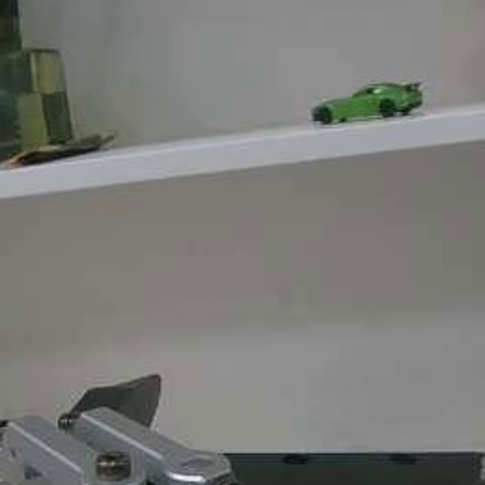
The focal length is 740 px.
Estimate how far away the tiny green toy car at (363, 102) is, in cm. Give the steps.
True size ≈ 7.9 cm
Opposite edges: (315, 109), (422, 95)
Apparent size = √((422 - 315)² + (109 - 95)²) = 108 px
Depth = focal length · true size / apparent size = 740 · 7.9 / 108 = 54.1 cm
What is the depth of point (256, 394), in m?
0.754
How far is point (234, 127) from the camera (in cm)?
70.8
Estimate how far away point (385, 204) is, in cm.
70.7
